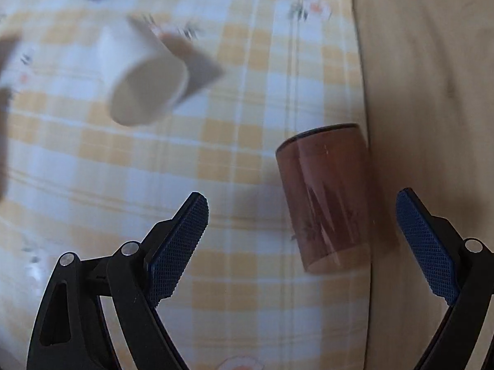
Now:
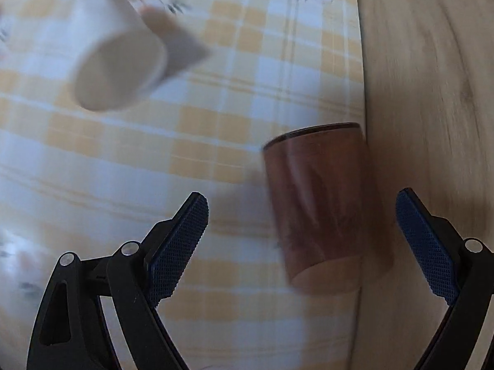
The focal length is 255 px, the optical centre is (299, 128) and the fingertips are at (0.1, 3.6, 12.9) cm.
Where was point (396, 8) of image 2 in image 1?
[387, 19]
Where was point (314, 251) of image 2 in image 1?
[326, 243]
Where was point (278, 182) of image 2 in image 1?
[291, 181]
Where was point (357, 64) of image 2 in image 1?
[356, 73]
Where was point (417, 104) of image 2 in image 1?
[410, 106]
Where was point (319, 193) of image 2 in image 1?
[328, 190]
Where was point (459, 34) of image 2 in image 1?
[441, 38]
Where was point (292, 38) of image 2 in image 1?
[296, 54]
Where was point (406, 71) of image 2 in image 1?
[398, 77]
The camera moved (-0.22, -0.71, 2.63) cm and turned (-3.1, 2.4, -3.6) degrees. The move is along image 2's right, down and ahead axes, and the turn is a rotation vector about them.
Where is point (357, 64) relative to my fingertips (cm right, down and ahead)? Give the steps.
Match in image 1: (356, 73)
Lens distortion: small
Without the rotation = (356, 73) rotated by (3.1, -2.4, 3.6) degrees = (349, 62)
Parallax in x = 349 − 357 = -8 px, too small to triangulate
Depth by eye ≈ 24.3 cm
Right of the camera ≈ 5.8 cm
Down from the camera ≈ -6.4 cm
Offset = (right, down, depth) − fingertips = (5.8, -6.4, 24.3) − (0.1, 3.6, 12.9) = (5.7, -10.0, 11.4) cm
Would closing now pinch that exact spot? no
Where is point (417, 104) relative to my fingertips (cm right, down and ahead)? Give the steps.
Match in image 1: (410, 106)
Lens distortion: small
Without the rotation = (410, 106) rotated by (3.1, -2.4, 3.6) degrees = (400, 99)
Parallax in x = 400 − 417 = -17 px
Pixels from centre = 400 − 299 = 101 px
Depth = (focal length × move right − pixels from centre × move ahead) / parallax = (255 × (-0.22) − 101 × 2.63) / (-17) = (-56.1 − 265.63) / (-17) = -321.73 / (-17) = 18.9 cm
Right of the camera ≈ 9.5 cm
Down from the camera ≈ -2.0 cm
Offset = (right, down, depth) − fingertips = (9.5, -2.0, 18.9) − (0.1, 3.6, 12.9) = (9.4, -5.6, 6.0) cm
Would closing now pinch that exact spot? no
